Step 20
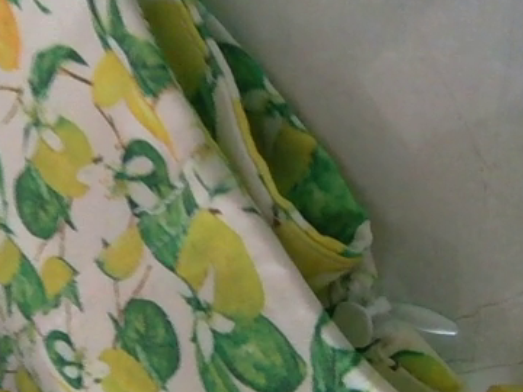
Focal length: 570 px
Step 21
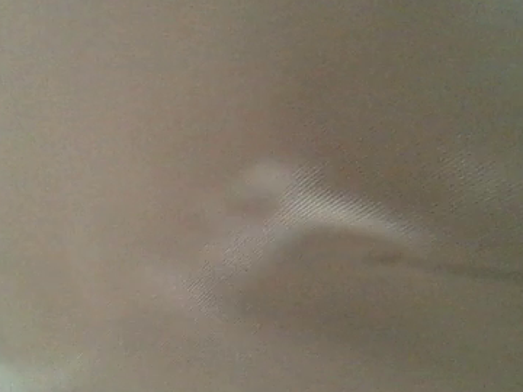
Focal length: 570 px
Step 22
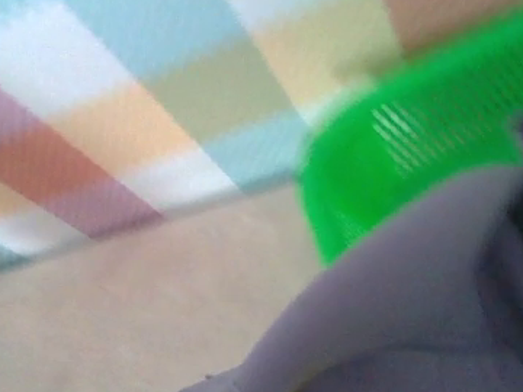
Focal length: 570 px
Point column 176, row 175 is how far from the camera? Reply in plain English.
From where the picture was taken, point column 176, row 175 is about 513 millimeters away.
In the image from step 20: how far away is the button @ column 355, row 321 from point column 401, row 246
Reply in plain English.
The 3D distance between point column 401, row 246 and the button @ column 355, row 321 comes to 17 millimeters.
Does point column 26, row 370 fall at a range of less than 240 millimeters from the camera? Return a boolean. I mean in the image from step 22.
False
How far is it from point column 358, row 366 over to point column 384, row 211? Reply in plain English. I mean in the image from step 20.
The actual distance between point column 358, row 366 and point column 384, row 211 is close to 29 millimeters.
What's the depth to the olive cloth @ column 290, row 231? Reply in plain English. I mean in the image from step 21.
In camera coordinates, the olive cloth @ column 290, row 231 has a depth of 121 millimeters.
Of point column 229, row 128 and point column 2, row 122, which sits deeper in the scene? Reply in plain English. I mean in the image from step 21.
Out of point column 229, row 128 and point column 2, row 122, the one further from the camera is point column 2, row 122.
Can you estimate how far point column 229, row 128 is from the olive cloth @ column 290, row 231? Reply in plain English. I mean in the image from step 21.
A straight line from the olive cloth @ column 290, row 231 to point column 229, row 128 would be 25 millimeters long.
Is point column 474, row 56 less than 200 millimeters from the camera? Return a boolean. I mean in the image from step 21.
True
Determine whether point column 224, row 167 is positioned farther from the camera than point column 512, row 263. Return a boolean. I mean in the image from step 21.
True
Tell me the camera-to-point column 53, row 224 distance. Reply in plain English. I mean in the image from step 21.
The distance from the camera to point column 53, row 224 is 178 millimeters.
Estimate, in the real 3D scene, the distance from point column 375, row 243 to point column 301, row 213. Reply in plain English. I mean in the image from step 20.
The direct distance between point column 375, row 243 and point column 301, row 213 works out to 15 millimeters.
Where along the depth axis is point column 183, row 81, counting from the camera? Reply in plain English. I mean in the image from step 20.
Point column 183, row 81 lies at roughly 105 millimeters from the camera.
